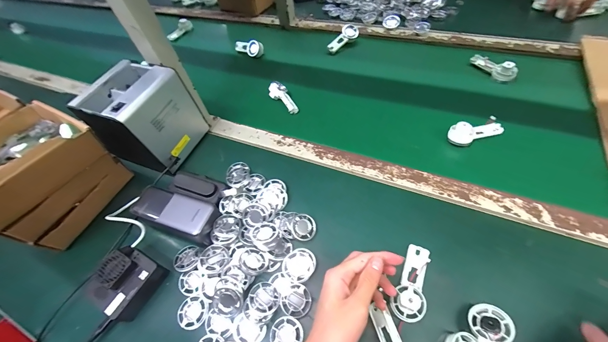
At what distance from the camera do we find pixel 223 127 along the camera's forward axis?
0.55 meters

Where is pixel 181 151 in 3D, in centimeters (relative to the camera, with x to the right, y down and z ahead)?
(-23.1, -3.7, 49.6)

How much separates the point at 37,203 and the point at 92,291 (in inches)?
5.61

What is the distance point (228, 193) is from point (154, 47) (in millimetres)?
260

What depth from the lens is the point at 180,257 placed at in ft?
1.27

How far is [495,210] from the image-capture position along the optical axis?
0.38 meters

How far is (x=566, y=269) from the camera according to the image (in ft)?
1.07

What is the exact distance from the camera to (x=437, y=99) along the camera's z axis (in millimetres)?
567

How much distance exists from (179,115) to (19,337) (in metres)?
0.72

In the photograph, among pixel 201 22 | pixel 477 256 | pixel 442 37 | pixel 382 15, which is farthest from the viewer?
pixel 201 22

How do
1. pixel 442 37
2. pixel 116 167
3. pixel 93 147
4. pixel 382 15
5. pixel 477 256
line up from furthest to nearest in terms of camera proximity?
pixel 382 15, pixel 442 37, pixel 116 167, pixel 93 147, pixel 477 256

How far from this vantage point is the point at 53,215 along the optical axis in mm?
384

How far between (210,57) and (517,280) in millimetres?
744

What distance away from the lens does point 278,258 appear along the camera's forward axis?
0.37 meters

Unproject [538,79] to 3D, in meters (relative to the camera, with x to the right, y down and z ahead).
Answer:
(0.471, -0.183, 0.527)

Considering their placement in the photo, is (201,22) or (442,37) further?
(201,22)

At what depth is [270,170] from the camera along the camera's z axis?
483 millimetres

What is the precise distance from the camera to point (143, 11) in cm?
38.7

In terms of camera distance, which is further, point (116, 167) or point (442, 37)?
point (442, 37)

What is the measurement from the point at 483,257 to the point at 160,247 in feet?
1.53

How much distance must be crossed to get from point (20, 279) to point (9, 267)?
0.04m

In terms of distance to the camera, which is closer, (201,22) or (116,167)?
(116,167)

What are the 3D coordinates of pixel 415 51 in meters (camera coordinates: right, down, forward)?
(0.274, -0.294, 0.645)
